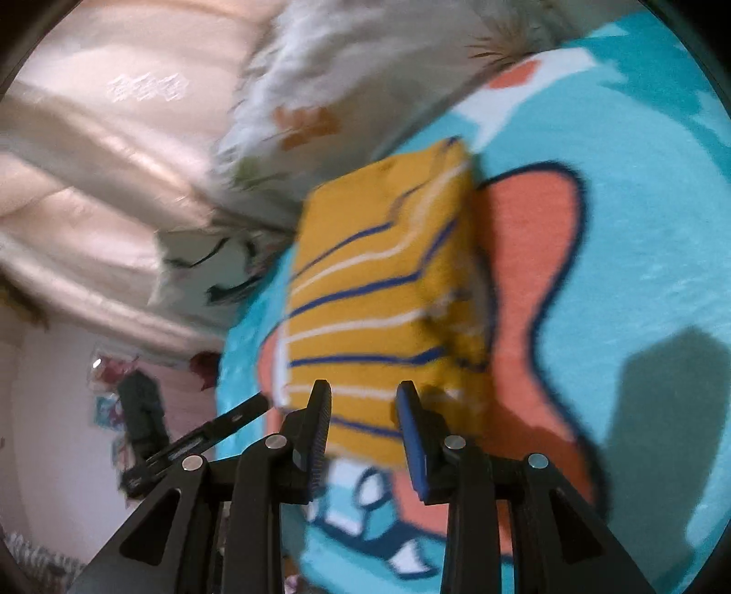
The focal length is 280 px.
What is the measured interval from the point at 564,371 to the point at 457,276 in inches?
2.74

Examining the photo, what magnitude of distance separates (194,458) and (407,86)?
311mm

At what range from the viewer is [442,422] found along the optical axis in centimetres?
8.8

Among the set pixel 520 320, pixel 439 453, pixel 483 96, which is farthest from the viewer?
pixel 483 96

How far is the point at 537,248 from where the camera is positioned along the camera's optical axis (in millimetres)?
124

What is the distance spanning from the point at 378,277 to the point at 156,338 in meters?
1.830

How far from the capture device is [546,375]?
105 mm

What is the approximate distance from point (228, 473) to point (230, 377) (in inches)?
26.30

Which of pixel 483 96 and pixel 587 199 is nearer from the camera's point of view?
pixel 587 199

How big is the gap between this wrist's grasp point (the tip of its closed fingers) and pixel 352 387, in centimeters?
3.5

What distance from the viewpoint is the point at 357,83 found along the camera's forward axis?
20.3 centimetres

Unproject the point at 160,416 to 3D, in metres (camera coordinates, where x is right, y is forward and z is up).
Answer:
(-0.214, 0.227, -0.110)

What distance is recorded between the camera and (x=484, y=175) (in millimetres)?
166

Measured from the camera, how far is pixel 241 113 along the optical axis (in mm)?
259

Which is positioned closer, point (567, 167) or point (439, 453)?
point (439, 453)

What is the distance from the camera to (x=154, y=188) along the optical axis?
367mm

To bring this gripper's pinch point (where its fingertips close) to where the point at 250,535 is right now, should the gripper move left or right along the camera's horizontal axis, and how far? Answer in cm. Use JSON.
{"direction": "left", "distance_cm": 2.5}

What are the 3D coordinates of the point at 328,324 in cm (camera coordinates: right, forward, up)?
(-2.3, 19.2, -0.8)

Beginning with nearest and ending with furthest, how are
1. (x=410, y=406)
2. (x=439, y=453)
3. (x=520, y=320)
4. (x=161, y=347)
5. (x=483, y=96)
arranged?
1. (x=439, y=453)
2. (x=410, y=406)
3. (x=520, y=320)
4. (x=483, y=96)
5. (x=161, y=347)

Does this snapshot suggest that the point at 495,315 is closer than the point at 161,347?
Yes

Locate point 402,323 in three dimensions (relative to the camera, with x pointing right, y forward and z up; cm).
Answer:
(2.0, 14.0, -0.6)

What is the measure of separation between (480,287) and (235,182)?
0.370 m

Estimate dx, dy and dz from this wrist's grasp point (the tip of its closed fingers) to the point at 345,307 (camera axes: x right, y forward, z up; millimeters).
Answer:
(-12, 52, 39)

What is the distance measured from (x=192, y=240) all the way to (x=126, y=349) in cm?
187.5

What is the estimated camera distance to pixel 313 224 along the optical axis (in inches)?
10.78

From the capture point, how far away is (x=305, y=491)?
0.063 meters

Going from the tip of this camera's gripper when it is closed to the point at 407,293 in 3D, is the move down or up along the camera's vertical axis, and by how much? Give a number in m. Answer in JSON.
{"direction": "up", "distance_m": 0.046}
